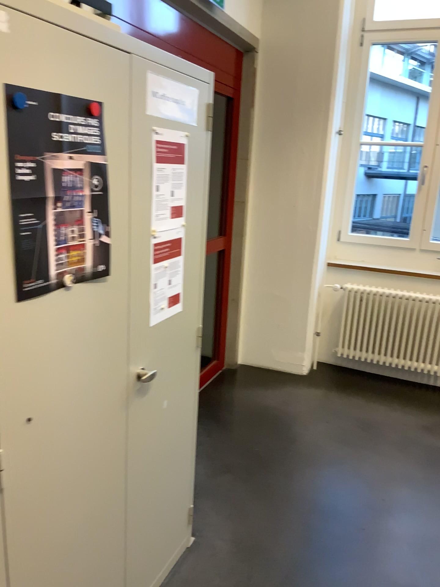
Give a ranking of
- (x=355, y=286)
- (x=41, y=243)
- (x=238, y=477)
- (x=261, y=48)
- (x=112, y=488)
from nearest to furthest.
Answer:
1. (x=41, y=243)
2. (x=112, y=488)
3. (x=238, y=477)
4. (x=261, y=48)
5. (x=355, y=286)

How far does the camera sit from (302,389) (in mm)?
3693

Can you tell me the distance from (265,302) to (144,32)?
87.4 inches

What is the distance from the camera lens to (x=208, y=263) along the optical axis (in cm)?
374

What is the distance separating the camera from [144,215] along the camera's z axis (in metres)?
1.37

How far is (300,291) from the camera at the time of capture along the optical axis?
3.78 meters

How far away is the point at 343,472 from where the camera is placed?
8.79ft

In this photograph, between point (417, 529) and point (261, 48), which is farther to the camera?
point (261, 48)

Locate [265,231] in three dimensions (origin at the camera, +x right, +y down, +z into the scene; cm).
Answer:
(36, -43, 378)

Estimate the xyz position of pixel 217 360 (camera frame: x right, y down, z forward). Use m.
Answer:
(-0.01, 0.58, 3.86)

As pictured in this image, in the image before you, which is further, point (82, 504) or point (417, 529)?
point (417, 529)

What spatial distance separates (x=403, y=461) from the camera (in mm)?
2828

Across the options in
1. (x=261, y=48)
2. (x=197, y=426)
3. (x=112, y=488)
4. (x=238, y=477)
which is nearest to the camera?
(x=112, y=488)

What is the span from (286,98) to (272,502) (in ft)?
8.74

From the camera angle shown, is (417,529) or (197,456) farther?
(197,456)

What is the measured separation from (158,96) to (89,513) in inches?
46.5

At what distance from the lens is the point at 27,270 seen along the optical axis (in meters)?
1.02

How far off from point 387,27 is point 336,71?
68cm

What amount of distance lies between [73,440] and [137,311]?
0.39 m

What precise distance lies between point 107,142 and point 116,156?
43mm

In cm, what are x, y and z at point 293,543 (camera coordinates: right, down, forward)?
(33, 113, 214)

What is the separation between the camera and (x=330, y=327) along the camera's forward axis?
4.03m

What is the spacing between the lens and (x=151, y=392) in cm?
159
